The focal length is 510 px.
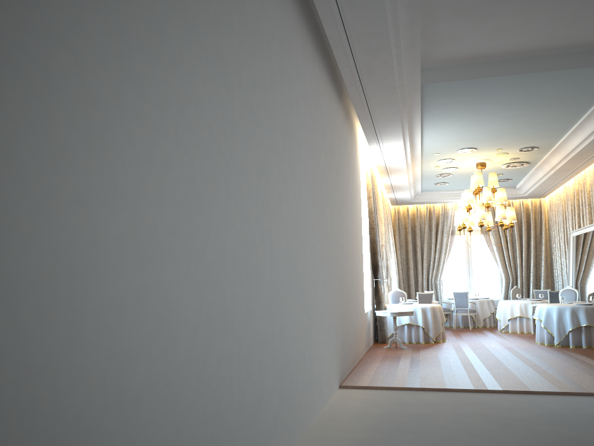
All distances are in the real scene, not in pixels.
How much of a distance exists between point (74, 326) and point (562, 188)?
1589cm

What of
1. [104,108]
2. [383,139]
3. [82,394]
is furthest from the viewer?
[383,139]

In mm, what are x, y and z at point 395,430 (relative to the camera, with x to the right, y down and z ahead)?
(917, 1930, 4800)

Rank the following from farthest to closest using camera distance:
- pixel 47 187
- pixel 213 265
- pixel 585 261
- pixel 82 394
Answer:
1. pixel 585 261
2. pixel 213 265
3. pixel 82 394
4. pixel 47 187

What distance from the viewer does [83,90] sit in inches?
70.7

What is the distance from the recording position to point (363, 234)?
38.6ft

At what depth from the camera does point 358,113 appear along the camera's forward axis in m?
8.30

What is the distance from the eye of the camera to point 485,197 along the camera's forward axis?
12.2m

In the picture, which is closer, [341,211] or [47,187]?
[47,187]

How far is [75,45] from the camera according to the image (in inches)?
69.3

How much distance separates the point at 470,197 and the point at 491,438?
8.68m

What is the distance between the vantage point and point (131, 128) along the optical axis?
6.85 ft

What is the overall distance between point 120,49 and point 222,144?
1.08m

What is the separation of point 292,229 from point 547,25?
14.9 feet

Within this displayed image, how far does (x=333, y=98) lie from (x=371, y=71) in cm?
87

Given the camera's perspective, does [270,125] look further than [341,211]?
No

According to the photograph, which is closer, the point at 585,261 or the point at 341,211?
the point at 341,211

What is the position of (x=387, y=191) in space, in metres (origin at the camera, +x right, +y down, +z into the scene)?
(2.68, -0.93, 15.21)

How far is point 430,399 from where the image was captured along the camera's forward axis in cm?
604

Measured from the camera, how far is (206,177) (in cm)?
281

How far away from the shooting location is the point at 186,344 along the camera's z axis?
249cm

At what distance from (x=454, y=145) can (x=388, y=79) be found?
4852 mm

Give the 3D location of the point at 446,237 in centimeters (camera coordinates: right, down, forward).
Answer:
(505, 50, 1740)
